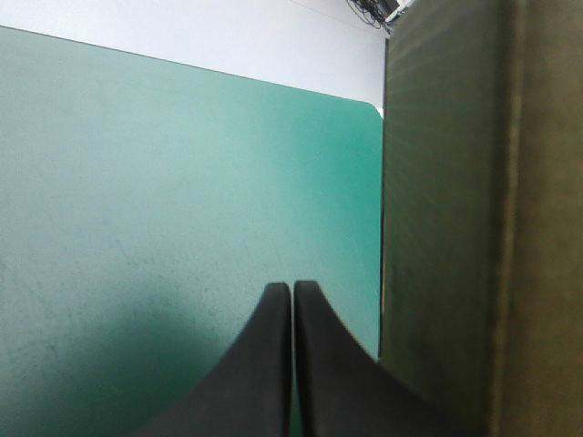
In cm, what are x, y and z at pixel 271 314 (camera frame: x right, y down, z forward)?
(-0.3, 2.5, 9.6)

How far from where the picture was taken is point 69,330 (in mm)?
365

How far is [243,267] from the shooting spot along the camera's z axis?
0.51m

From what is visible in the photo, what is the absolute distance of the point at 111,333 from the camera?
1.263ft

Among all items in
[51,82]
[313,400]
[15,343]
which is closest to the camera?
[313,400]

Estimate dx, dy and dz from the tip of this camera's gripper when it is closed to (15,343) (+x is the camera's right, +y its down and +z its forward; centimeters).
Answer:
(-20.2, 7.8, 21.6)

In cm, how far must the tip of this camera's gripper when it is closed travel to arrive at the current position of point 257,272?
40.8

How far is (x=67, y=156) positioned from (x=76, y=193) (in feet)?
0.14

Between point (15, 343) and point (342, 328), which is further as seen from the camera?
point (15, 343)

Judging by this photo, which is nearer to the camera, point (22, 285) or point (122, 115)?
point (22, 285)

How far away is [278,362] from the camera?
7.9cm

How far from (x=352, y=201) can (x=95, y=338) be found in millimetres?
436

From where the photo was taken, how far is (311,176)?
69.8cm

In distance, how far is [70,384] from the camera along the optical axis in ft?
1.14

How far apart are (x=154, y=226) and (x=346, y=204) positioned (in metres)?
0.32

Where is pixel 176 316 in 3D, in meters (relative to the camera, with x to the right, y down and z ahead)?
(-0.106, 0.115, 0.431)

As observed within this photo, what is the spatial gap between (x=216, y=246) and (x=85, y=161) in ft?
0.53

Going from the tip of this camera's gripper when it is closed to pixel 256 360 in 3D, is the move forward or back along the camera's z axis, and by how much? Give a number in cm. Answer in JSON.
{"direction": "back", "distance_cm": 4.0}

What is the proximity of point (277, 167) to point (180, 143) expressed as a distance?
15.4 centimetres

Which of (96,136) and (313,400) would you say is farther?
(96,136)

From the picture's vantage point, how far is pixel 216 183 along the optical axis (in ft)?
1.83

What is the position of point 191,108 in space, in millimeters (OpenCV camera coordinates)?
(-128, -117, 602)

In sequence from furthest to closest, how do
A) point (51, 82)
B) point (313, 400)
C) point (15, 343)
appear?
point (51, 82) → point (15, 343) → point (313, 400)

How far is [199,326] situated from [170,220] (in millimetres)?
117

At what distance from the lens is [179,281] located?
17.82 inches

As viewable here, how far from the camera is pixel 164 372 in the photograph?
0.40 meters

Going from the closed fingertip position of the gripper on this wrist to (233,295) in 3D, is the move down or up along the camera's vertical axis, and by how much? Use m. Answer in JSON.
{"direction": "down", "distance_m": 0.076}
